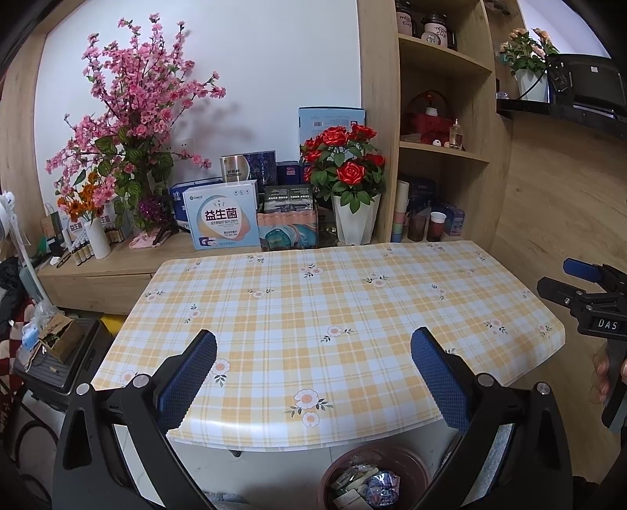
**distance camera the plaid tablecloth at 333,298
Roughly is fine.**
about 0.58 m

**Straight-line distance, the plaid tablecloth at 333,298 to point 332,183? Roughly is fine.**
about 0.37 m

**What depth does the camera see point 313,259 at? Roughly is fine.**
about 0.73 m

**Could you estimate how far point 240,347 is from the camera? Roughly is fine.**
about 0.45 m

